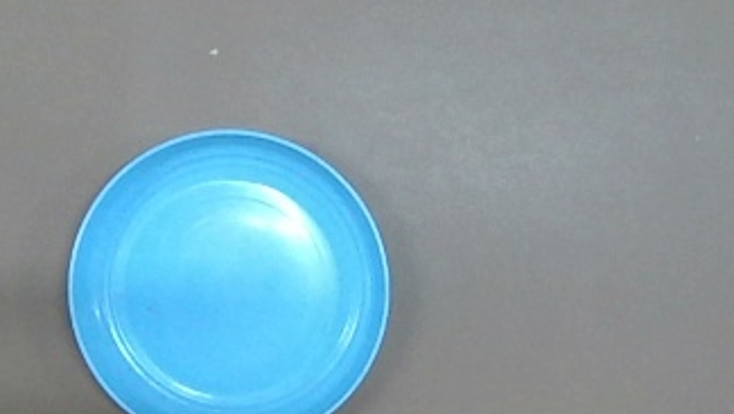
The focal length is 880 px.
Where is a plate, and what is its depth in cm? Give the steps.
Location: (226, 268)
Endpoints: (68, 290), (389, 290)
Size in pixels = 389 − 68 = 321 px
True size ≈ 19.8 cm
Distance = focal length × true size / size in pixels = 880 × 19.8 / 321 = 54.3 cm
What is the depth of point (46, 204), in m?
0.55
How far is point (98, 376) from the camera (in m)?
0.54
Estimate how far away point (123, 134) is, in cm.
54.6
